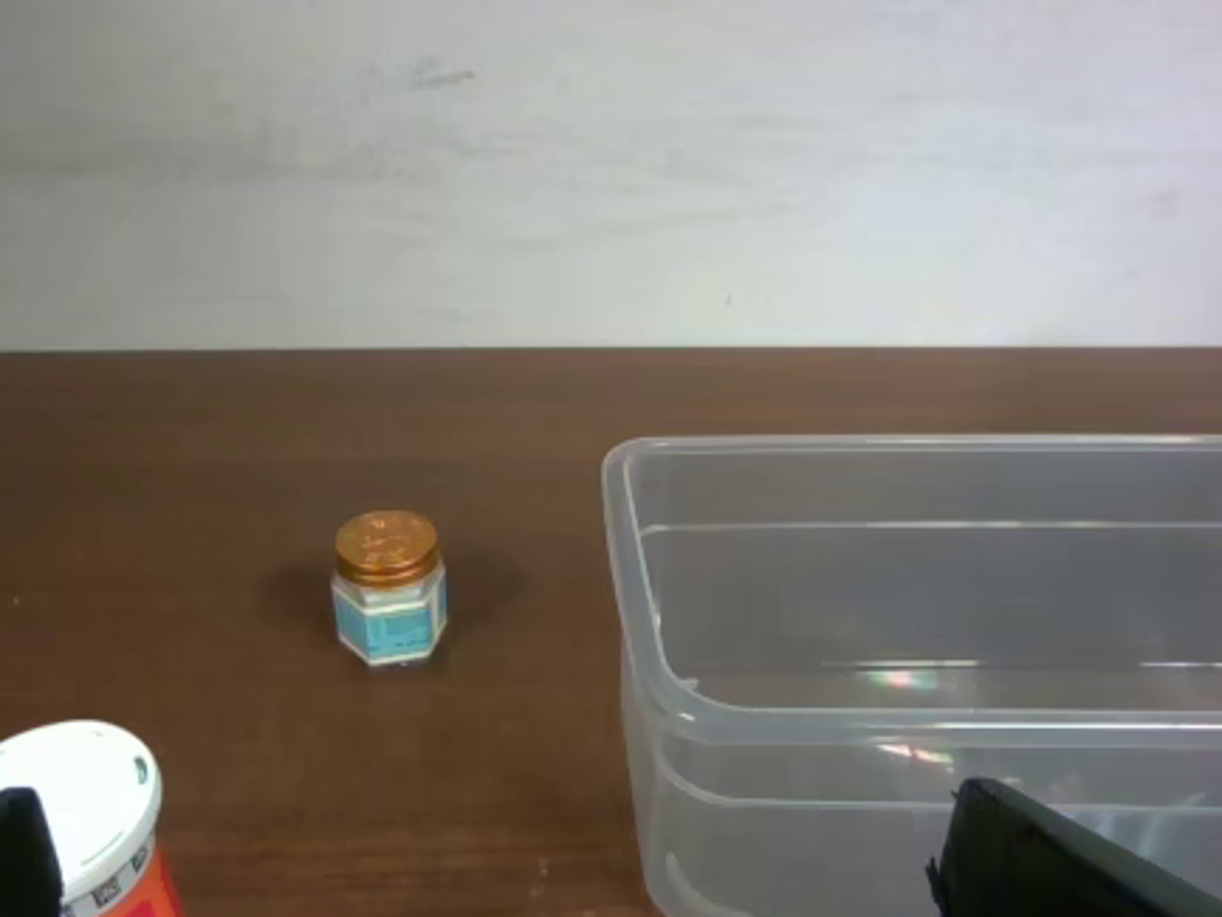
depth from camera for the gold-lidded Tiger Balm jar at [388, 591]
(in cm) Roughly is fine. 34 cm
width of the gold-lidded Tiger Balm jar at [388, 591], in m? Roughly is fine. 0.04 m
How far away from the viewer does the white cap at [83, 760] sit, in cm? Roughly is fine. 16 cm
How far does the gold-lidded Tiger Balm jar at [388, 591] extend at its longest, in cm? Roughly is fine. 6 cm
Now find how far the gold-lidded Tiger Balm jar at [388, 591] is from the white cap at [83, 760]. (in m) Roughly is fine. 0.18 m
